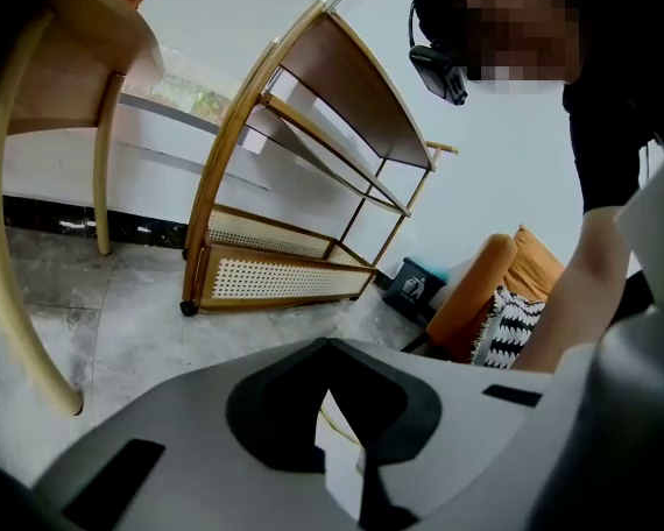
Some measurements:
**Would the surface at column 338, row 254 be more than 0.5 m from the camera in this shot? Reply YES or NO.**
YES.

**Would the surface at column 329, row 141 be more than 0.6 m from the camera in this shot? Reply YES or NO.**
NO.

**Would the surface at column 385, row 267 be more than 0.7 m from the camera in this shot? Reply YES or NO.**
YES.

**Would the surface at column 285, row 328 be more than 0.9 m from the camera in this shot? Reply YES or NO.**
NO.

